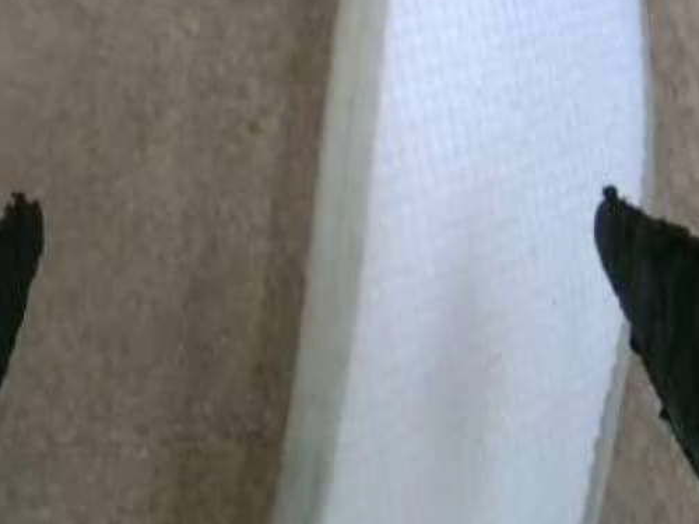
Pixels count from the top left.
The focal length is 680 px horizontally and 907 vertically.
How far from the camera would you say the spot at (207, 459) is? No need to be exact. Answer in a sentence.
The camera is 17 centimetres from the spot at (207, 459).

What's the spatial distance between the spot at (288, 34) and the spot at (292, 262)? No need to be exact. Tell me briefly.
approx 5 centimetres

Find the depth of the spot at (361, 249). No need to be exact. Tell me briefly.
About 15 centimetres.

